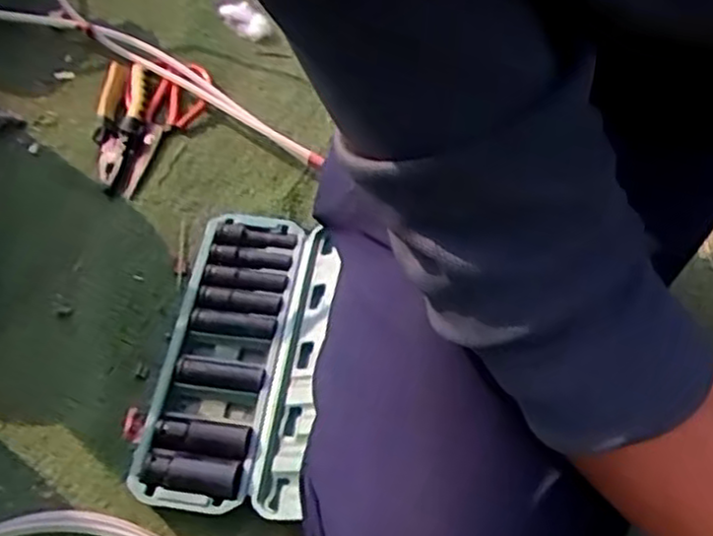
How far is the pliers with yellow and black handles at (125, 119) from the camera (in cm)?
83.1
